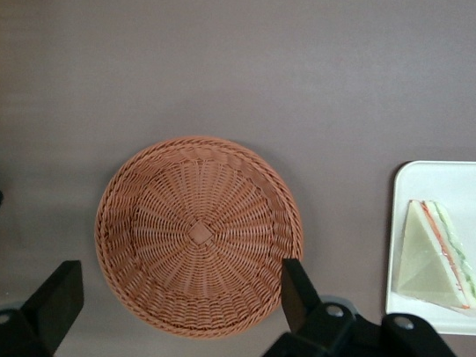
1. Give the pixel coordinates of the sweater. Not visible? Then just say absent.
absent
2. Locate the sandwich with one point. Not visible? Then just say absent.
x=435, y=256
